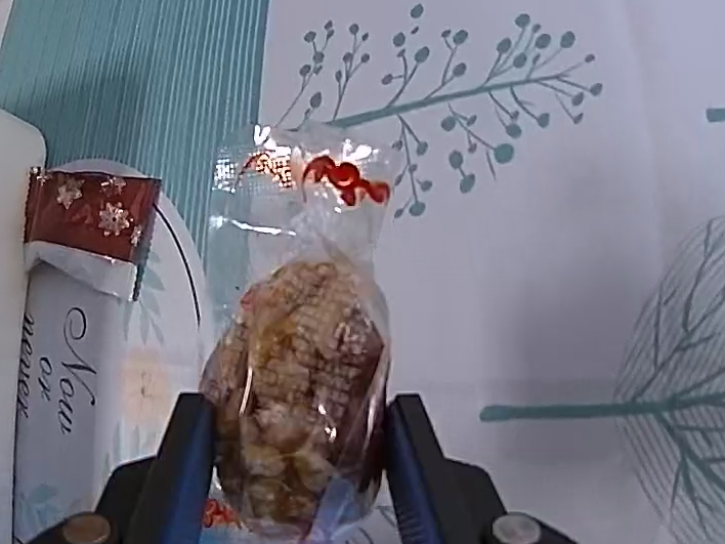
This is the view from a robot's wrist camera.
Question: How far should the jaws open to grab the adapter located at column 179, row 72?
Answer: I can't answer that: there isn't an adapter in the photo.

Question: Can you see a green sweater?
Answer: No

